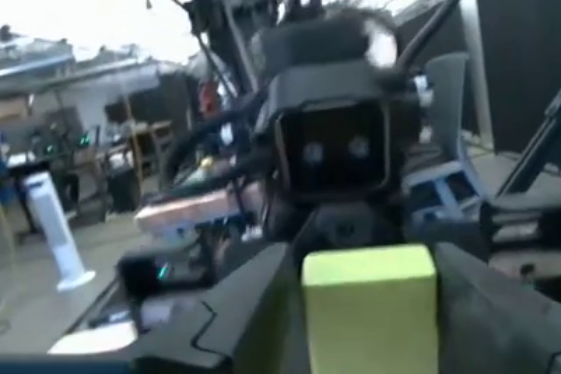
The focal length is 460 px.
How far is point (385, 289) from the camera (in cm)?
9.4
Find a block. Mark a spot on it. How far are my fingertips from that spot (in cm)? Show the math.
Where the fingertips would meet: pixel (364, 267), depth: about 11.0 cm
Block: pixel (368, 310), depth: about 9.5 cm
Ahead = object depth - fingertip depth = 9.5 - 11.0 = -1.5 cm
Right of the fingertips: about 0.0 cm
Down from the fingertips: about 0.7 cm
Total distance = sqrt(ahead^2 + right^2 + down^2) = sqrt((-1.5)^2 + 0.0^2 + 0.7^2) = 1.7 cm
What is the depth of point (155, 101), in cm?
481.3
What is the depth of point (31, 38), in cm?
445.9
